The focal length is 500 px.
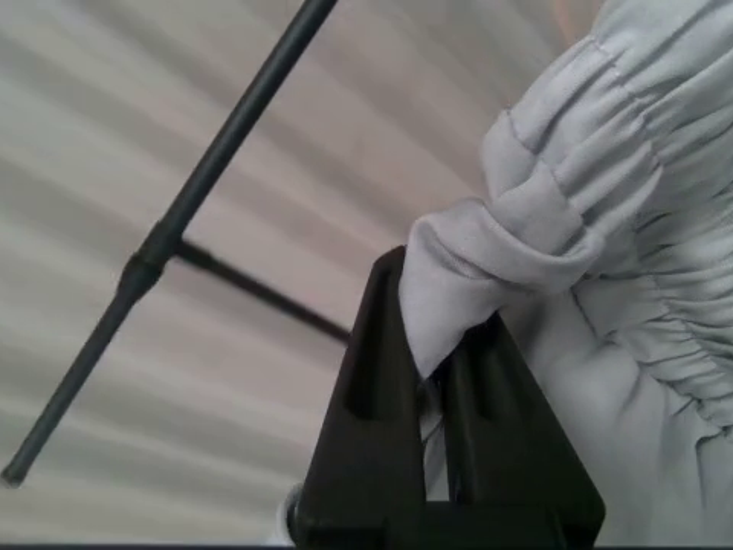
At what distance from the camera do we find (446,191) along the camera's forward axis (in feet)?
4.354

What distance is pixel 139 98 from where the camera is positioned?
101.7 centimetres

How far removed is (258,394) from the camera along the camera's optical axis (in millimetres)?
1392

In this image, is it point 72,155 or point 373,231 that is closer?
point 72,155

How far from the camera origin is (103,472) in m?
1.297

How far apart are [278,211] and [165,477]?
2.648 ft

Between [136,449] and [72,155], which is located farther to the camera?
[136,449]

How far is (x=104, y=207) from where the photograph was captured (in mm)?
1079

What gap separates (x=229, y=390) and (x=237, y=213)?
1.636ft

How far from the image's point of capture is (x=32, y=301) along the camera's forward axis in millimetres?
1100

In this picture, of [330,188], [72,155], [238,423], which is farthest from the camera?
[238,423]

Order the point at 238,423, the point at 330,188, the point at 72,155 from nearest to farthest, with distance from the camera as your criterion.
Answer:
the point at 72,155 → the point at 330,188 → the point at 238,423

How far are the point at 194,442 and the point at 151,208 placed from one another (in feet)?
2.170

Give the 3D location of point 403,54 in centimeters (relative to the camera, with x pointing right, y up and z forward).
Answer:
(8.7, 50.8, 113.8)

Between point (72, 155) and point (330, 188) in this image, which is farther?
point (330, 188)

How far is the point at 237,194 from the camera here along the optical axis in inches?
45.49

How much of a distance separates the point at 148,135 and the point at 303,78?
13.73 inches

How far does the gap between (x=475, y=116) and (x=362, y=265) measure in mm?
477

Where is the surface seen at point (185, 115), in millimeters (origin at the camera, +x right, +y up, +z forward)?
(-382, 338, 1055)

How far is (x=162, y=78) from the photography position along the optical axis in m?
1.013

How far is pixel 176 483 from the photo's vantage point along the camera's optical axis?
138.5 cm

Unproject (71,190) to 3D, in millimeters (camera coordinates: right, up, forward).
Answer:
(-620, 178, 1046)

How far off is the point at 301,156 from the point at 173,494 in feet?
3.279
